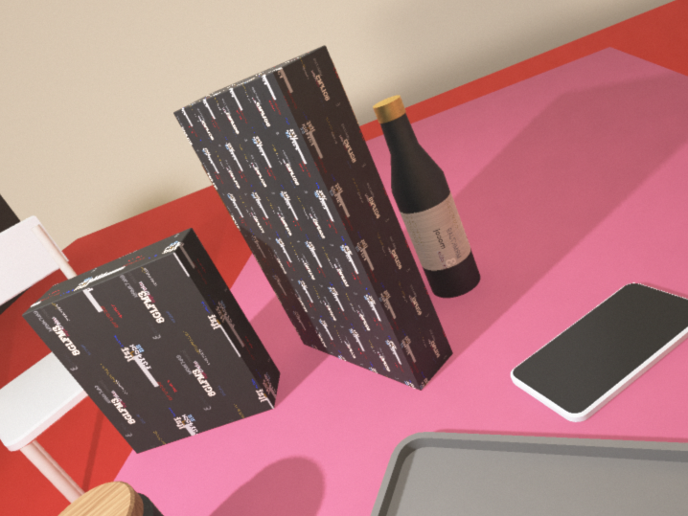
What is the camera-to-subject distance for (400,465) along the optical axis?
0.398 metres

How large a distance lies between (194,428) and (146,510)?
194 mm

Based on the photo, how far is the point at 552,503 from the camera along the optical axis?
0.329 m

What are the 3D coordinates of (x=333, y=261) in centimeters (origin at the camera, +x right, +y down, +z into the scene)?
(-0.9, 0.3, 43.9)

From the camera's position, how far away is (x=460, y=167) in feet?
3.010

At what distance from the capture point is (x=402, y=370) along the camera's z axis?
468mm

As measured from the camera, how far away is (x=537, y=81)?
1.189 m

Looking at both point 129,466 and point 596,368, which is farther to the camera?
point 129,466

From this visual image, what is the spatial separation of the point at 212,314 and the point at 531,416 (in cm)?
29.7

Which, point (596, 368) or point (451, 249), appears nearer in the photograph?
point (596, 368)

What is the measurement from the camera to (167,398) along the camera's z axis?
1.732 feet

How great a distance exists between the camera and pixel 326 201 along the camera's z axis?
390 mm

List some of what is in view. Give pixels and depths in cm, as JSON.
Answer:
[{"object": "box", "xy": [158, 343], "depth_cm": 49.5}, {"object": "phone", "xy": [608, 349], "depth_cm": 41.0}, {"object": "bottle", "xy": [426, 206], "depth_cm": 52.3}]

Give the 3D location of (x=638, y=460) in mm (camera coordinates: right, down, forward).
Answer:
(192, 133, 330)

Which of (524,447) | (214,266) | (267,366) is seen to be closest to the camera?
(524,447)

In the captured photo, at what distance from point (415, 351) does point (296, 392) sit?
0.158 meters

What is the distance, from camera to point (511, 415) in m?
0.404

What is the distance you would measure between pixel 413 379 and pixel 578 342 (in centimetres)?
14.6
